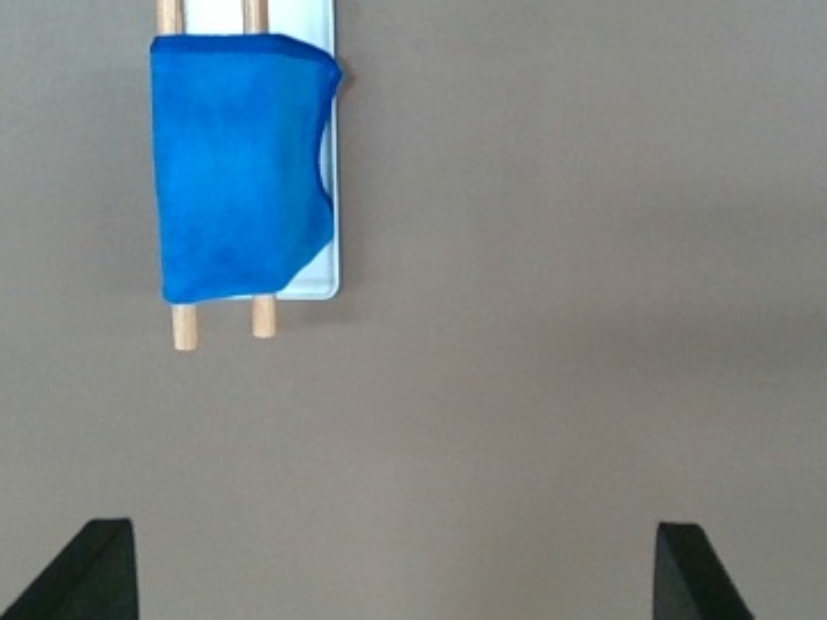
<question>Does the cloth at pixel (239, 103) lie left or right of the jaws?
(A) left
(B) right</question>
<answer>A</answer>
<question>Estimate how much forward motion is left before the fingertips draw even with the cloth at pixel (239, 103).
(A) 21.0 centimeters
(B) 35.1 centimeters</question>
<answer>B</answer>
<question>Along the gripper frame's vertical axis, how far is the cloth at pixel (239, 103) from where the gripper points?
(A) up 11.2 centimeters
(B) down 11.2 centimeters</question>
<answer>A</answer>
